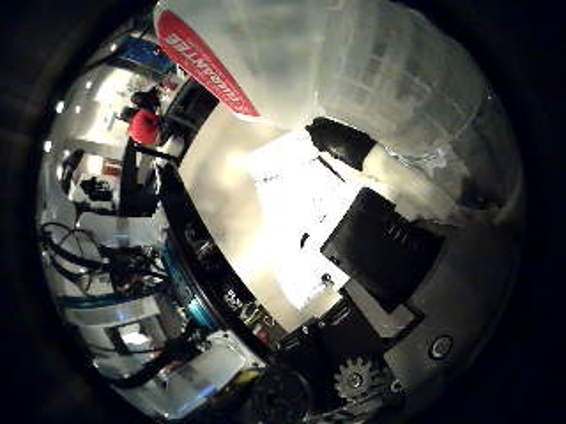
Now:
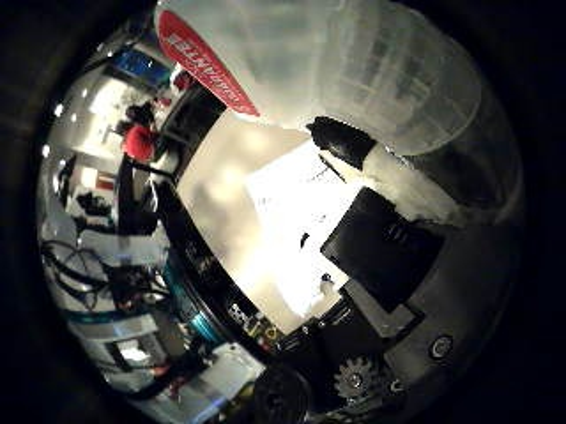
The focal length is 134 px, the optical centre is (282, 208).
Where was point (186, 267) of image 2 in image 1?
[185, 251]
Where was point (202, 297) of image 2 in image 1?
[199, 282]
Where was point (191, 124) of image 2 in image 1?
[197, 108]
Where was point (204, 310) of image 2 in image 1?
[200, 295]
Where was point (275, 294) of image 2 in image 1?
[274, 283]
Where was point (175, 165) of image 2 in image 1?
[182, 148]
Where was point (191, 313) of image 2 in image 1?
[186, 296]
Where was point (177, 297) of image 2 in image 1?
[174, 280]
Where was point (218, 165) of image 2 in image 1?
[221, 147]
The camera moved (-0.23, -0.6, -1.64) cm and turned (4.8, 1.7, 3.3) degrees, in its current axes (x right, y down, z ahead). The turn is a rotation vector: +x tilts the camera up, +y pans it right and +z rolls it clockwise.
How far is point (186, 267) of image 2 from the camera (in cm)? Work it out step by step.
Same point in image 1: (185, 251)
Lens distortion: too large to triangulate
Estimated depth: about 32.9 cm
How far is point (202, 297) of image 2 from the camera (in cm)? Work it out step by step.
Same point in image 1: (199, 282)
Lens distortion: too large to triangulate
Estimated depth: about 28.7 cm
